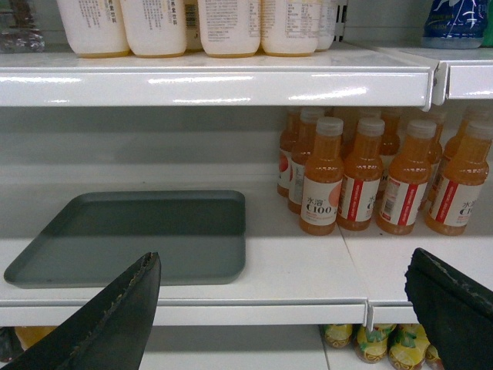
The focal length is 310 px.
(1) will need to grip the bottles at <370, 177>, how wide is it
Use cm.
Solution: Around 6.1 cm.
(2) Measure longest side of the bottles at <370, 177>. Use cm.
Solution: Around 19.5 cm.
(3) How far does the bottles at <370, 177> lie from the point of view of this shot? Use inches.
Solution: Around 19.6 in.
